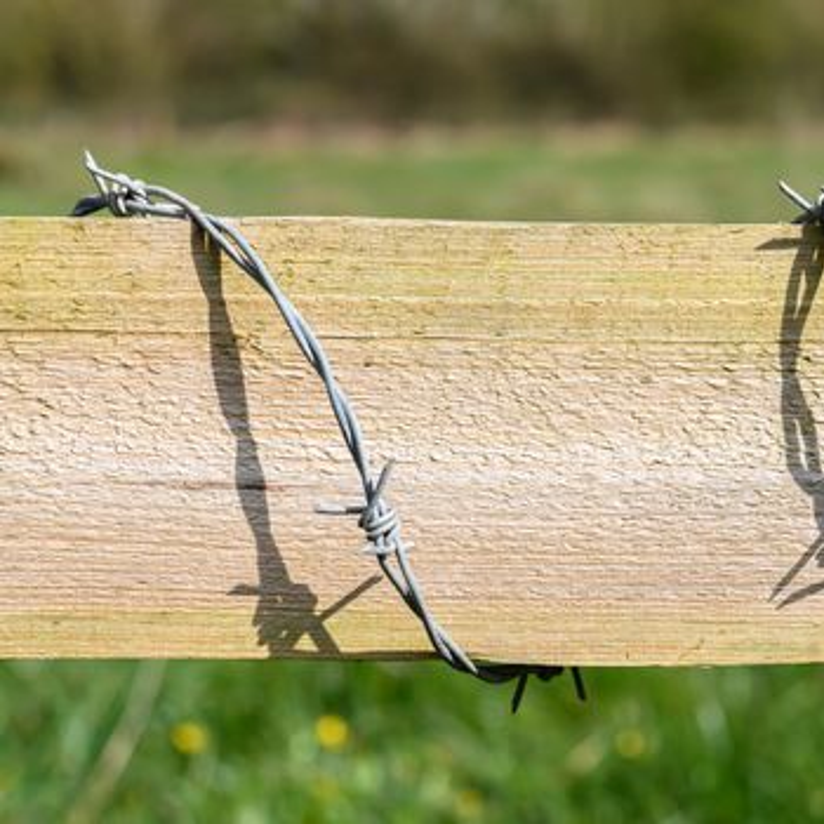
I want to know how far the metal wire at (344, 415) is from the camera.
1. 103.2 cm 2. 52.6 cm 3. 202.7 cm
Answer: 2
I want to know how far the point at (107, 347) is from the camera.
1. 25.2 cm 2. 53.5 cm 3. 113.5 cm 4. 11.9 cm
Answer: 2
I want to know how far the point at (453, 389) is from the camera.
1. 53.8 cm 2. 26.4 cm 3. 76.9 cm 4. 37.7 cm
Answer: 1
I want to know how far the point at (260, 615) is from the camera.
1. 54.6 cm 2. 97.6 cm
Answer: 1
